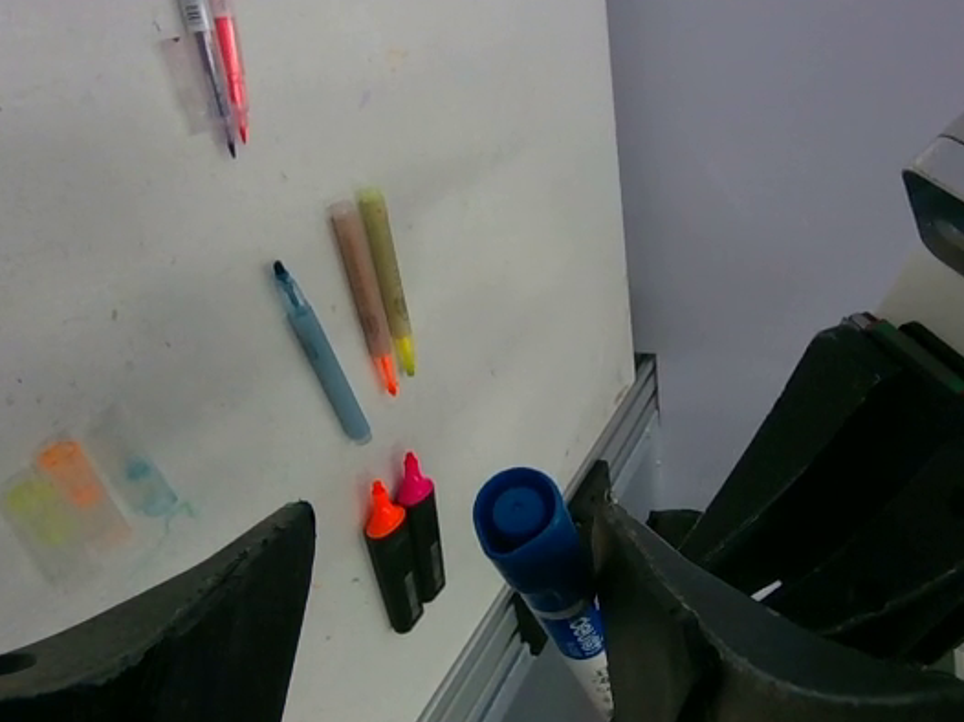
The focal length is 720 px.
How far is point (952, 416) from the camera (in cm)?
16.5
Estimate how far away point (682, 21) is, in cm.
66.6
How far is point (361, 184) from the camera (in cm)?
35.9
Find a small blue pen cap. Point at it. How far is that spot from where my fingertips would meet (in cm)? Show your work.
Where the fingertips would meet: at (463, 506), depth: about 14.8 cm
Small blue pen cap: at (525, 528), depth: about 12.7 cm
Ahead = object depth - fingertip depth = 12.7 - 14.8 = -2.1 cm
Right of the fingertips: about 1.2 cm
Down from the fingertips: about 0.0 cm
Distance = sqrt(ahead^2 + right^2 + down^2) = sqrt((-2.1)^2 + 1.2^2 + 0.0^2) = 2.4 cm
